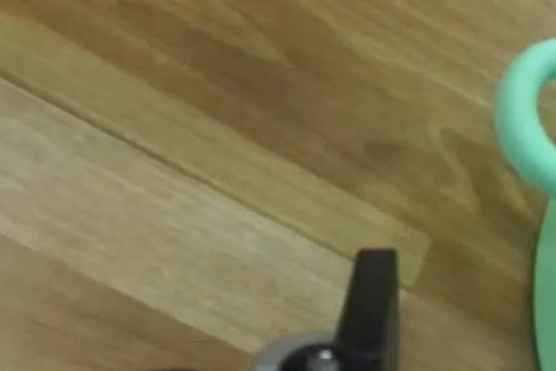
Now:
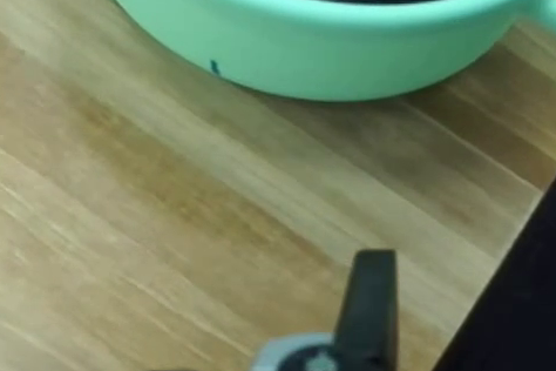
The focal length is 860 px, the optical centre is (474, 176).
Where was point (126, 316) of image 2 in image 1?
out of view
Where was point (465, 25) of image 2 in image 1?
out of view
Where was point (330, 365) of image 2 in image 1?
on the gripper
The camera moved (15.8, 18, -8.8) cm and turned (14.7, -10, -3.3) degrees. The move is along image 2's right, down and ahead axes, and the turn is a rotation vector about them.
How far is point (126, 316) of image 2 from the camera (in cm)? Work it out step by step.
In image 1: out of view, so can't triangulate
Depth by eye ≈ 21.1 cm
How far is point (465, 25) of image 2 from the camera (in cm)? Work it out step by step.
In image 1: out of view, so can't triangulate
Depth by eye ≈ 21.8 cm
